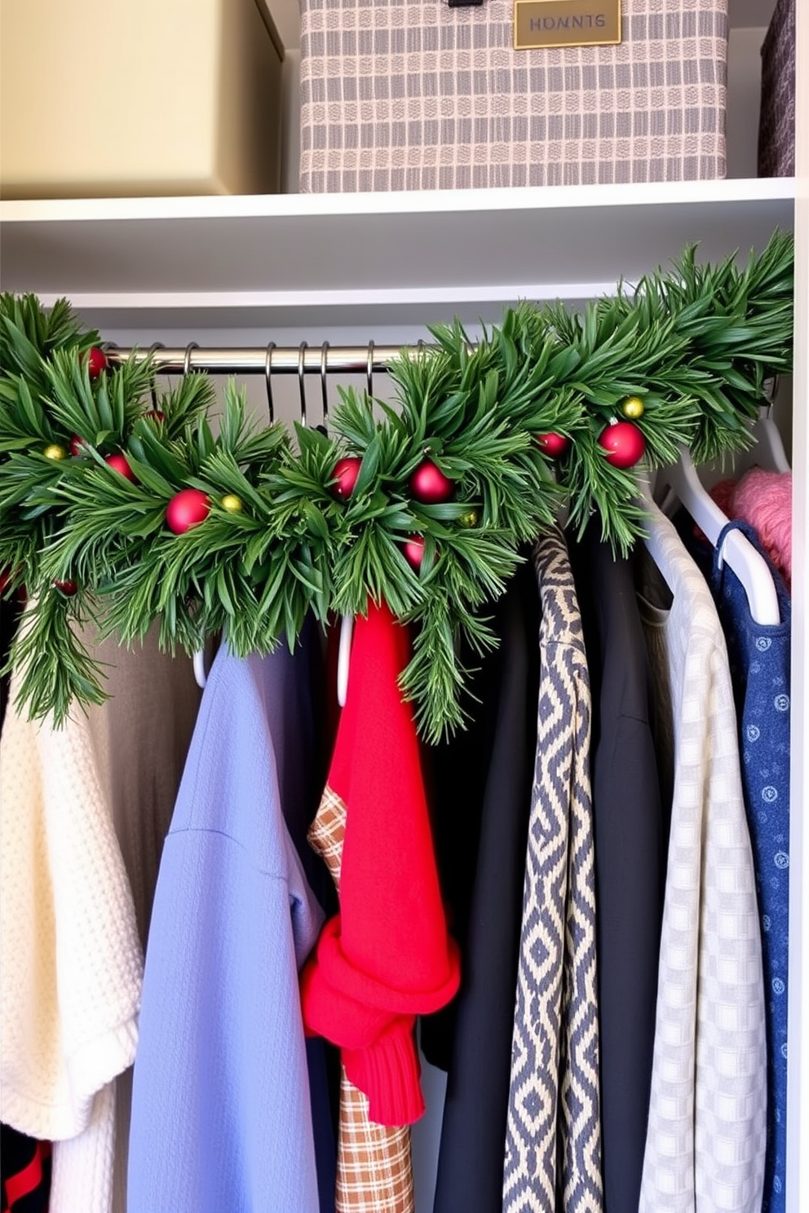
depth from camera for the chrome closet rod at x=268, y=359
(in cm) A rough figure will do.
About 141 cm
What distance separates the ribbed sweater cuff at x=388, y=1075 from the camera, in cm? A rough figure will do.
About 123 cm
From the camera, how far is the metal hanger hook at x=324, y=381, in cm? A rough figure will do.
About 143 cm
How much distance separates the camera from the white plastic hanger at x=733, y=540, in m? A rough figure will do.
About 1.27 m
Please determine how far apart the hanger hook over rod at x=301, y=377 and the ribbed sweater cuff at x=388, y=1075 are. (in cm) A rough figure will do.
About 75 cm
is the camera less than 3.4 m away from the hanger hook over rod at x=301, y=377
Yes
